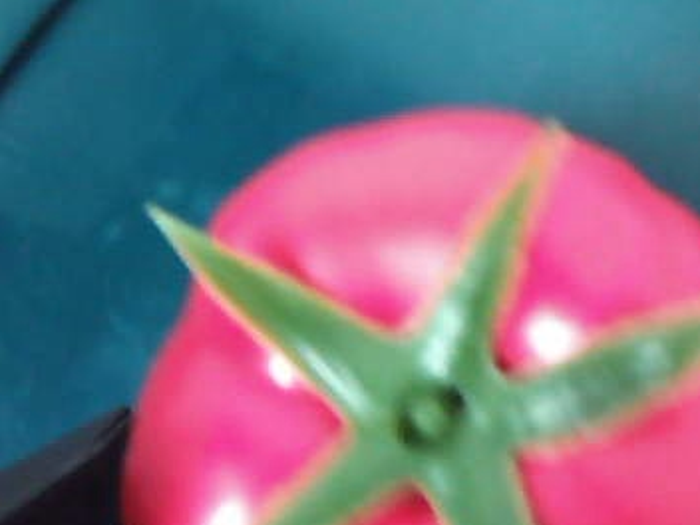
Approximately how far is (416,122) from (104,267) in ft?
0.276

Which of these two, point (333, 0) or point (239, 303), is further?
point (333, 0)

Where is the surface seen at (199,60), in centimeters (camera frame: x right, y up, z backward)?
(-2.7, 3.7, -16.7)

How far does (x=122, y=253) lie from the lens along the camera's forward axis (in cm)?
16.3

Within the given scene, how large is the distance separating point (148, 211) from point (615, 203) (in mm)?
98

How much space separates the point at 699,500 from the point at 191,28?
126 millimetres

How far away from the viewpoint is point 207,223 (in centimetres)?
16.1

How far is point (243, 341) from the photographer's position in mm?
90

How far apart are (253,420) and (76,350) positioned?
83 millimetres

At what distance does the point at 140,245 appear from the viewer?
0.534 feet

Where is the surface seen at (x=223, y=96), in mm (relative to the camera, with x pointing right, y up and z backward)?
(-23, 30, -164)

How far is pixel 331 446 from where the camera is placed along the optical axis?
8.4 cm

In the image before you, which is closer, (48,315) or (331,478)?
(331,478)

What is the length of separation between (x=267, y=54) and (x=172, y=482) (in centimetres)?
9.4

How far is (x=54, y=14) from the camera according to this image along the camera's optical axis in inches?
6.87

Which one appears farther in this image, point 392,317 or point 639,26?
point 639,26

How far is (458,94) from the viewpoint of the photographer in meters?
0.155

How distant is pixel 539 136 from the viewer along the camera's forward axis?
0.090 metres

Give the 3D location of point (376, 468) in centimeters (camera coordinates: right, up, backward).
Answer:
(0.2, -1.8, -8.1)

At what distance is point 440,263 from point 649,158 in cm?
7.5

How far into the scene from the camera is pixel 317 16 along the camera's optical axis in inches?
6.42
